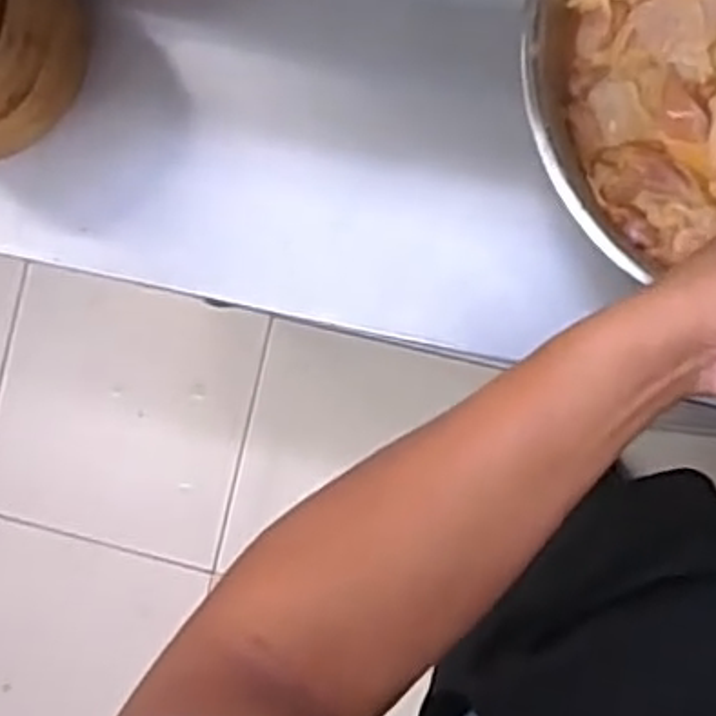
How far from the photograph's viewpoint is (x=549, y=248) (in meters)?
0.722

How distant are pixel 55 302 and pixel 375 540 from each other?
1379 millimetres

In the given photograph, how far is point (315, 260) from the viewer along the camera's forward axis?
0.751 m

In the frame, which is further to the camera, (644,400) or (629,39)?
(629,39)

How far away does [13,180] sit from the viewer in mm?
789

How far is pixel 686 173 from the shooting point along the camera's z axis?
0.629 metres

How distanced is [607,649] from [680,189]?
293 millimetres

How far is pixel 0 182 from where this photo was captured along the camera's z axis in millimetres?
789

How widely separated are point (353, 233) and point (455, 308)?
0.299 ft

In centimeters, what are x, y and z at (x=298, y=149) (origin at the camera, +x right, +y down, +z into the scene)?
(-4.1, -15.0, 75.9)

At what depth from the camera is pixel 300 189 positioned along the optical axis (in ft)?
2.483

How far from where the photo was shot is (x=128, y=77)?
780 mm

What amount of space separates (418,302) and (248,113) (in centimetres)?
18.6

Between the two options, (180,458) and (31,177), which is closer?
(31,177)

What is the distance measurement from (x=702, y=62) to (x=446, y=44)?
200 millimetres

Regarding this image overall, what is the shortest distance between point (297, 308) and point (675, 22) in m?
0.315

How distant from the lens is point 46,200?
0.788 meters

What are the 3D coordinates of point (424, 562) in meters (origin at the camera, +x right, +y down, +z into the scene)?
(0.030, 0.090, 0.471)

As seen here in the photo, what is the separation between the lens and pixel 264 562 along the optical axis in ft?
1.535

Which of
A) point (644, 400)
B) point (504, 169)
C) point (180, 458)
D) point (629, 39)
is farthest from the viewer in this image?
point (180, 458)

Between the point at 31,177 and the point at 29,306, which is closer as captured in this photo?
the point at 31,177

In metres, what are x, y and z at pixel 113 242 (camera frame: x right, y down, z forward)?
(-0.173, -0.084, 0.771)

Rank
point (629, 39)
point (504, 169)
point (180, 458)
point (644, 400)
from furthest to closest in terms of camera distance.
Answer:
1. point (180, 458)
2. point (504, 169)
3. point (629, 39)
4. point (644, 400)
